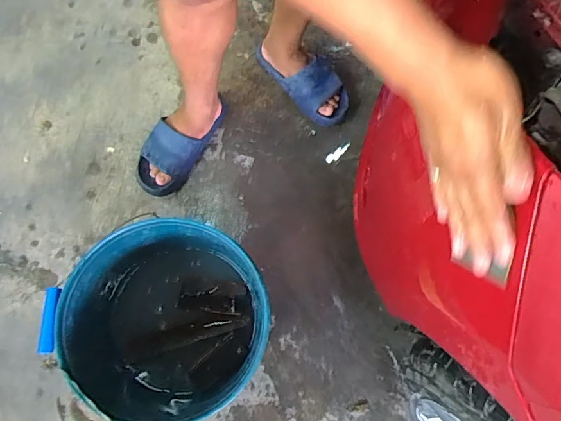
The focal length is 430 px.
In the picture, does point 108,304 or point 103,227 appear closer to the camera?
point 108,304

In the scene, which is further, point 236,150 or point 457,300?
point 236,150

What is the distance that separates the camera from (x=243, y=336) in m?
0.834

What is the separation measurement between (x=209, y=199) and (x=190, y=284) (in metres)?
0.242

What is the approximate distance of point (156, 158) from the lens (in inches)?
39.30

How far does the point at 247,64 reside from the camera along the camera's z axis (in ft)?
3.710

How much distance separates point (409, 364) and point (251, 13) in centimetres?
93.0

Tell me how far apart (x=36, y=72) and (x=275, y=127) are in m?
0.633

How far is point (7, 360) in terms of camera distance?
965 millimetres

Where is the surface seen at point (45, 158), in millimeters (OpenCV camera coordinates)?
(-574, -128, 1060)

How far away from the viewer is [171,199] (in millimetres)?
1029

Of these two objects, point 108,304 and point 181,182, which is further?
point 181,182

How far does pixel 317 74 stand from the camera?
1.024 metres

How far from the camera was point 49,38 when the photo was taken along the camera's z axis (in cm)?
112.8

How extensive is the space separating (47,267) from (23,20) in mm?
661

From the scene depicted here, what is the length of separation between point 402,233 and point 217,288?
0.382 m

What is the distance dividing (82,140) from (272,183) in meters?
0.479

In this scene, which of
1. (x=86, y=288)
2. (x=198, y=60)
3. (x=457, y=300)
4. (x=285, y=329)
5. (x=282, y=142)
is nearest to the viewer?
(x=457, y=300)

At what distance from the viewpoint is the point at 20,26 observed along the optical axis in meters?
1.141

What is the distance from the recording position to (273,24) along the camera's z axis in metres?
0.979

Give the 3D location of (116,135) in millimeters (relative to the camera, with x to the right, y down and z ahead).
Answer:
(-405, -185, 1073)

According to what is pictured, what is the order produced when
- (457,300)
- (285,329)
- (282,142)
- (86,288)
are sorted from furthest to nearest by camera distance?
(282,142) → (285,329) → (86,288) → (457,300)

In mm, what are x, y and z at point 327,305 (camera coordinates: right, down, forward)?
(108, 218, 999)
